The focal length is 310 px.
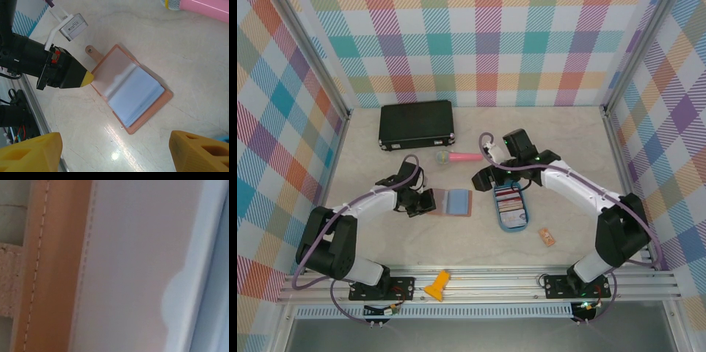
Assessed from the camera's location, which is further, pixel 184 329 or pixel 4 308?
pixel 184 329

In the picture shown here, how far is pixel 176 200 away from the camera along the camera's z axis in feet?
0.36

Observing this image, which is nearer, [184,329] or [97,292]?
[97,292]

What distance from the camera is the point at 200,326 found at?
126mm

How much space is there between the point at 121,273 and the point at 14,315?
0.04m

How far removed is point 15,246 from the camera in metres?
0.09

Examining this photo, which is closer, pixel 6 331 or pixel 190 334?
pixel 6 331

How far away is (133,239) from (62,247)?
0.082 ft

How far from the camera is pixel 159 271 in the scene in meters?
0.11

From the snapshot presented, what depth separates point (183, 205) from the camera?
11.2 centimetres

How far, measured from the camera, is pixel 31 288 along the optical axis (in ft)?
0.28

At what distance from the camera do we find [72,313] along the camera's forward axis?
9.6 cm

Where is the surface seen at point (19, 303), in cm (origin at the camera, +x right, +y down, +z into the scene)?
(-2.7, 1.0, 8.6)

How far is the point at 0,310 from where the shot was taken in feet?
0.31

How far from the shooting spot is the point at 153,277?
0.361 ft

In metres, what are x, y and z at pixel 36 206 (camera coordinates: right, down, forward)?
(-0.021, -0.015, 0.084)

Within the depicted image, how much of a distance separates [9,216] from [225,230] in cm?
7.9

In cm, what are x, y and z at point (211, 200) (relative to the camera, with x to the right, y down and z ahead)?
(3.5, -2.3, 11.8)

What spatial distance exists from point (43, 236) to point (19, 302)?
1.9 cm

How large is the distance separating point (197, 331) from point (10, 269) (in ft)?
0.25

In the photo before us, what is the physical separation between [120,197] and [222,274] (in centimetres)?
5.3
